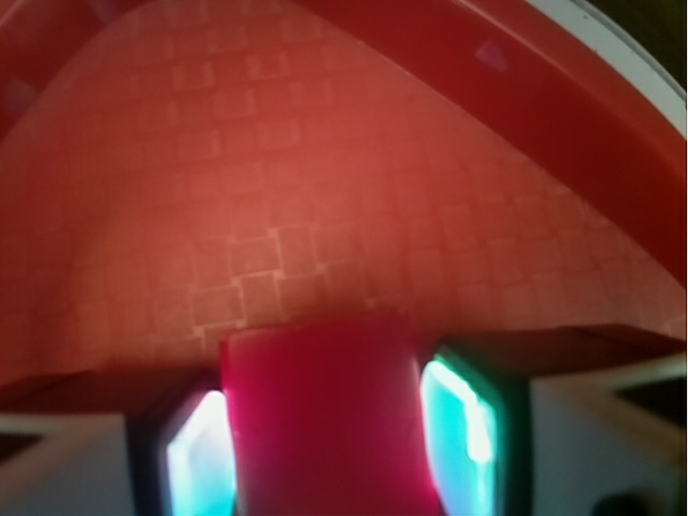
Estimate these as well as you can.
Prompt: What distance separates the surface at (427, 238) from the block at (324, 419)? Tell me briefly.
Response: About 1.6 inches apart.

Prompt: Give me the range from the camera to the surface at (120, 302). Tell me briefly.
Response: Depth: 2.6 inches.

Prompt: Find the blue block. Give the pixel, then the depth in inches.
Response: This image doesn't seem to have a blue block in it.

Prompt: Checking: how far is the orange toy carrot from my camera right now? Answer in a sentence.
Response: I can't answer that: there isn't an orange toy carrot in the photo.

